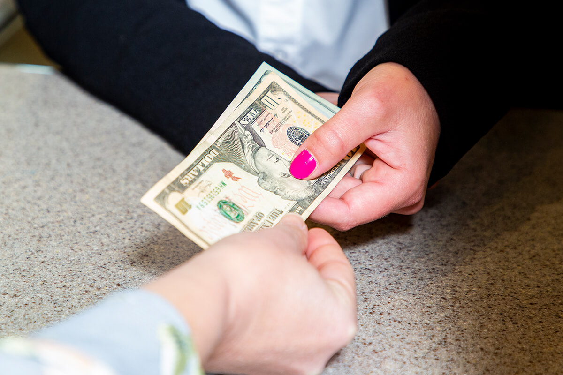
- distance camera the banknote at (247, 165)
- The range from the camera to the banknote at (247, 165) is 32.5 cm.
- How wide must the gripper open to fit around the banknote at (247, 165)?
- The banknote at (247, 165) measures 7.5 cm across.
